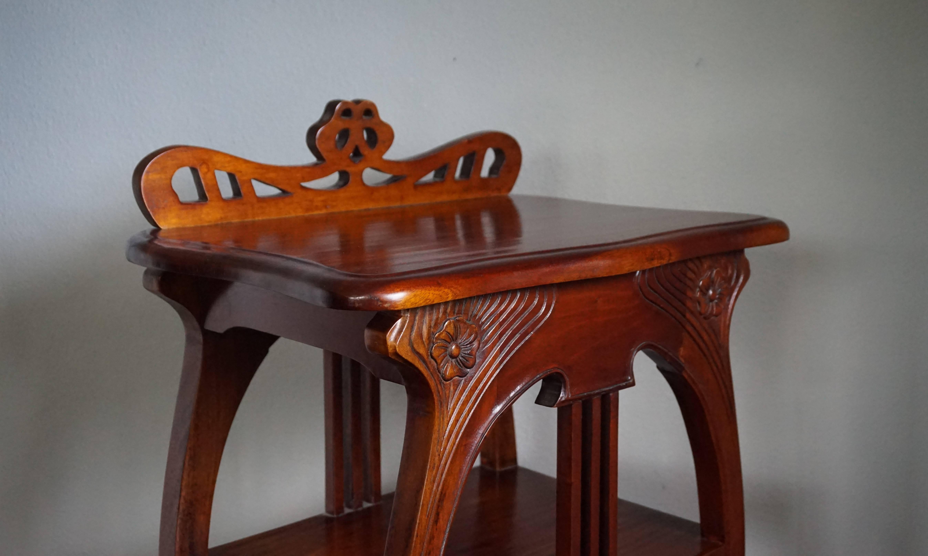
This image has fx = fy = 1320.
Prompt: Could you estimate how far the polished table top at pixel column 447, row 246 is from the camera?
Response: The camera is 110.3 cm from the polished table top at pixel column 447, row 246.

